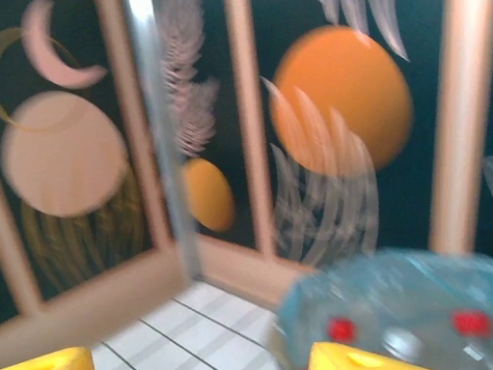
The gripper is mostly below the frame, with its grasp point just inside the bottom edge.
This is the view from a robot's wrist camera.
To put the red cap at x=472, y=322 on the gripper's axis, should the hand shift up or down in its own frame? down
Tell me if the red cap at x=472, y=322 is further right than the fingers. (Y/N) Y
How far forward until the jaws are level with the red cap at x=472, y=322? 22.7 cm
